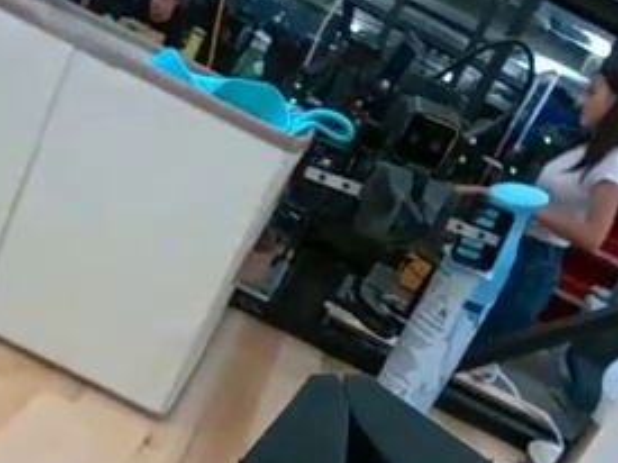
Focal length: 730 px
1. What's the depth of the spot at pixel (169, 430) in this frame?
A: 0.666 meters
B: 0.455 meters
B
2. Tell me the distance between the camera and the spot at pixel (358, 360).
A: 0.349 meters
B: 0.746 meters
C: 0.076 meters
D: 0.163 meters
B
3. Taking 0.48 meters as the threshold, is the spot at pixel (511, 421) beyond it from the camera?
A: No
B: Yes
B
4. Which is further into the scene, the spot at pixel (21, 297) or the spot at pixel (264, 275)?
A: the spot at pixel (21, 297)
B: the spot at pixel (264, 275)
B
